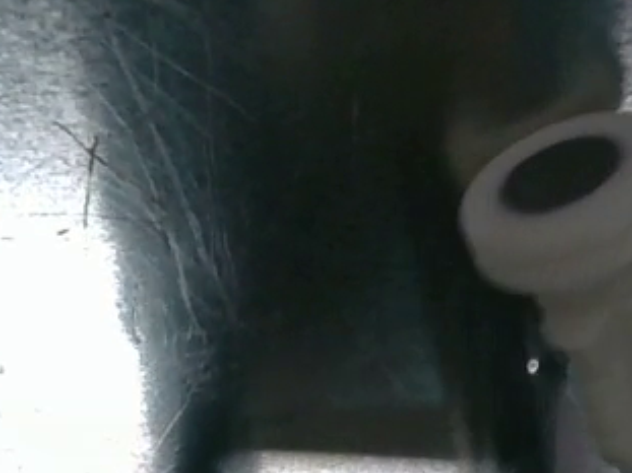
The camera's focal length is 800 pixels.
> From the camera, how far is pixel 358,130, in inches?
Approximately 2.6 in.
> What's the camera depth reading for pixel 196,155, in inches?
2.7 in.
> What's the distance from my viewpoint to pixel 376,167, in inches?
Around 2.7 in.
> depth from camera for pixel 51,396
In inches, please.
About 3.2 in.
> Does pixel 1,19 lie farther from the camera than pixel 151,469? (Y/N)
N
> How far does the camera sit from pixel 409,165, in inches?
Depth: 2.7 in.
